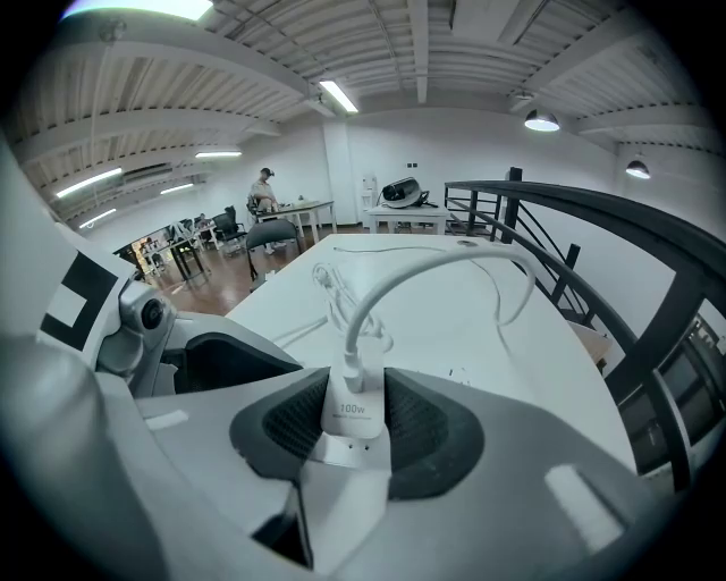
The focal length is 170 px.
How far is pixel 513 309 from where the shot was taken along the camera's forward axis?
0.225 m

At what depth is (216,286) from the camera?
2271 millimetres

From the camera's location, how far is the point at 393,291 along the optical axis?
306 mm

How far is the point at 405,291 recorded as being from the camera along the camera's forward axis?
303mm

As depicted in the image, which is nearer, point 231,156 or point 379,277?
point 379,277

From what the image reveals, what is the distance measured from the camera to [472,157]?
2.456 metres

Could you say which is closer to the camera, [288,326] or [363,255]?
[288,326]

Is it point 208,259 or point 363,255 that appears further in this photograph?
point 208,259

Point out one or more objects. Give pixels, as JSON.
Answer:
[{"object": "charger", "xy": [351, 405]}]

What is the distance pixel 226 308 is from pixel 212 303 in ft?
1.185

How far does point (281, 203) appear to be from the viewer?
400.0 centimetres

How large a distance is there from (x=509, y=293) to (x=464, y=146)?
12.519 feet

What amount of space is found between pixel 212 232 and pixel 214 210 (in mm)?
1420

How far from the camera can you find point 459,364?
167mm

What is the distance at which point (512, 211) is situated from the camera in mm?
1811

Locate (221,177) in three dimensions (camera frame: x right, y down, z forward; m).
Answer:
(-4.190, -3.283, 3.798)

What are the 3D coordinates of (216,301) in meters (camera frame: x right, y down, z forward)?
(-1.951, 0.205, 1.907)

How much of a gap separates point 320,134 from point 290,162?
0.974m
